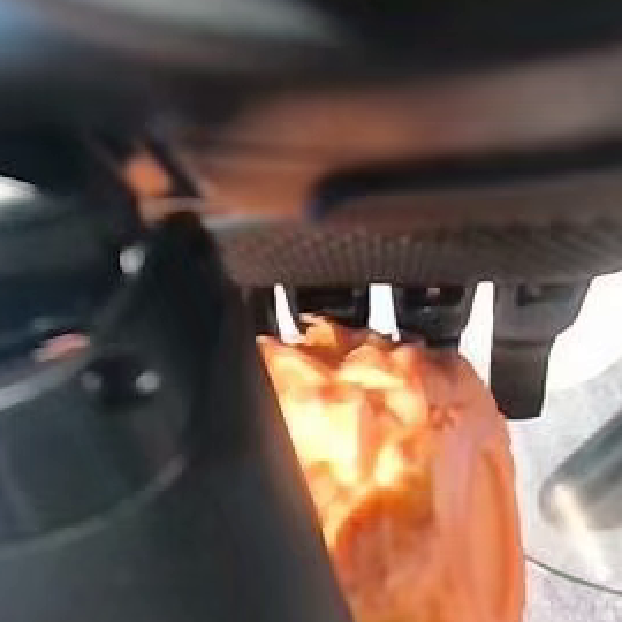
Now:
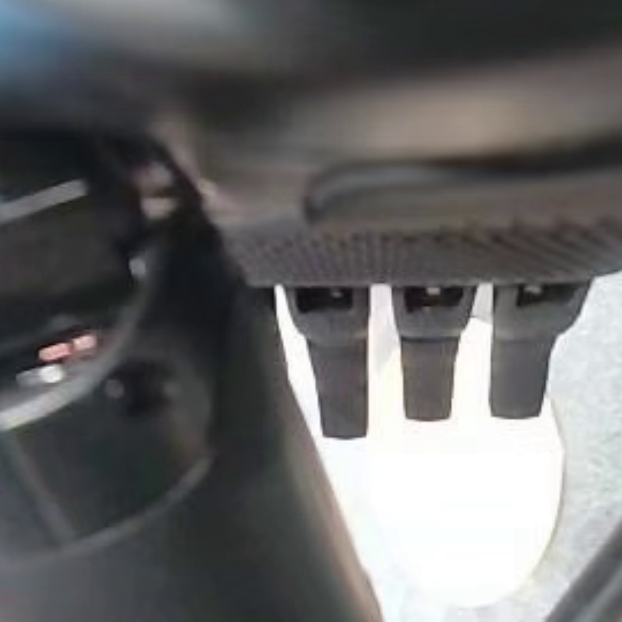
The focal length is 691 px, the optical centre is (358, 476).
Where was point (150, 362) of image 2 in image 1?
on the gripper
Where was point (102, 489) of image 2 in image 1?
on the gripper
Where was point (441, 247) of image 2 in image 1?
on the gripper
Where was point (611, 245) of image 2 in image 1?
on the gripper
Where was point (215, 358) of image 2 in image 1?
on the gripper
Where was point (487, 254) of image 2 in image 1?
on the gripper
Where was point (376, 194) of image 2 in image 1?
on the gripper
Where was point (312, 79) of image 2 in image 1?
on the gripper
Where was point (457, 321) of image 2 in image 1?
on the gripper
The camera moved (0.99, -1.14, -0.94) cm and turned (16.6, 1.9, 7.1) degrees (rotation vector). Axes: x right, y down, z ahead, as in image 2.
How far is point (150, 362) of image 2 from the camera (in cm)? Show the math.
Same point in image 1: it moves with the camera, so can't triangulate
Estimated depth ≈ 6.2 cm
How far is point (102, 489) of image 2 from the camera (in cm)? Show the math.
Same point in image 1: it moves with the camera, so can't triangulate
Estimated depth ≈ 6.3 cm
